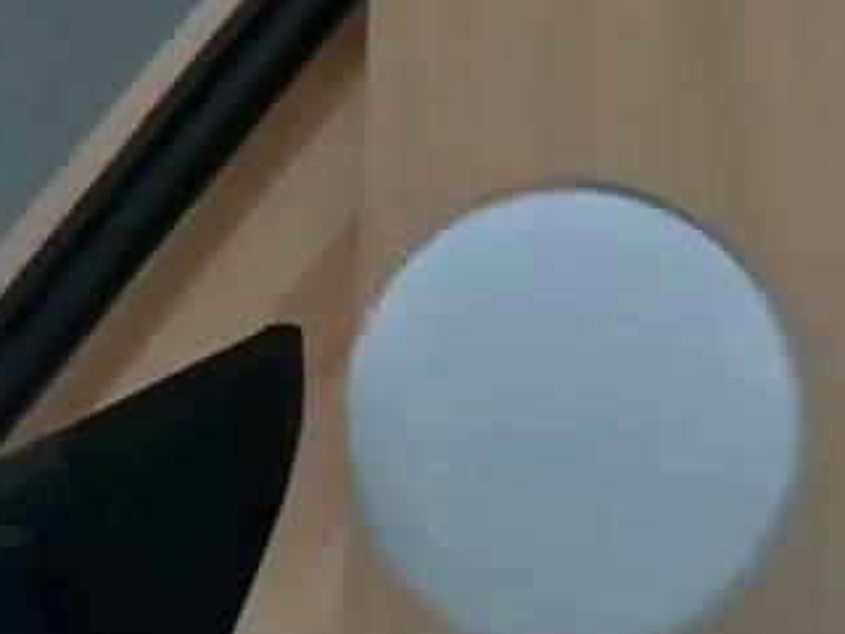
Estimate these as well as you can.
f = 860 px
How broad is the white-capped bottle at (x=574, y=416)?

4.8 cm.

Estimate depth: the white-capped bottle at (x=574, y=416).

9.0 cm.

